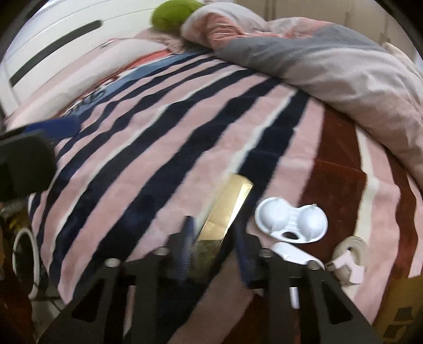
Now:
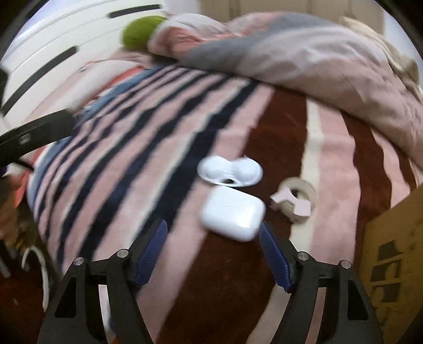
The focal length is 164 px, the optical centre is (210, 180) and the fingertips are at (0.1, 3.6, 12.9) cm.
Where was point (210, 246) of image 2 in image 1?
[258, 311]
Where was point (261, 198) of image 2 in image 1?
[320, 257]
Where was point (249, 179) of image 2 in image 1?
[314, 235]
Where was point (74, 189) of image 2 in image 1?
[75, 196]
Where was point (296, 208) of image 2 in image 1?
[352, 275]
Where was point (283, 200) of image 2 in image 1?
[342, 265]
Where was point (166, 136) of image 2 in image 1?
[207, 149]
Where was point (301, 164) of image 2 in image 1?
[357, 216]
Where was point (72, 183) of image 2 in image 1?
[72, 185]
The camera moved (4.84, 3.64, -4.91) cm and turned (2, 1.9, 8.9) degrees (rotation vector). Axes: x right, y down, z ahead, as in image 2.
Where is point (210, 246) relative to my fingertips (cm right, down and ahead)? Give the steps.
Same point in image 1: (258, 311)
Lens distortion: too large to triangulate
Estimated depth ~ 13.4 cm
Right of the camera ~ -0.1 cm
Down from the camera ~ 5.7 cm
From the fingertips = (right, down, depth) - fingertips = (-0.1, 5.7, 13.4) - (0.1, 3.6, 12.9) = (-0.2, 2.1, 0.5) cm
Is that point where the fingertips would close? no
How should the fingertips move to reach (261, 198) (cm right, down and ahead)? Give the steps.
Same point in image 1: (320, 257)
Lens distortion: too large to triangulate
Estimated depth ~ 15.1 cm
Right of the camera ~ 4.9 cm
Down from the camera ~ 1.7 cm
From the fingertips = (right, down, depth) - fingertips = (4.9, 1.7, 15.1) - (0.1, 3.6, 12.9) = (4.8, -1.9, 2.2) cm
Is that point where the fingertips would close? no
